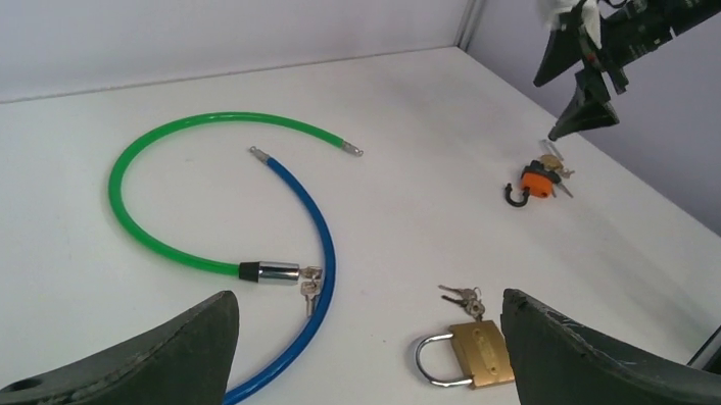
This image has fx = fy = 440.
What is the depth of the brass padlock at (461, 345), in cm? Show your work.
Physical span ≈ 6.0 cm
Edges: (458, 324), (467, 385)
Apparent span = sqrt((467 - 458)^2 + (385 - 324)^2) = 62 px
Depth = focal length * physical span / apparent span = 440 * 6.0 / 62 = 42.6 cm
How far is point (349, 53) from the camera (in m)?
0.834
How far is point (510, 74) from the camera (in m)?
0.941
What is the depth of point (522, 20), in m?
0.884
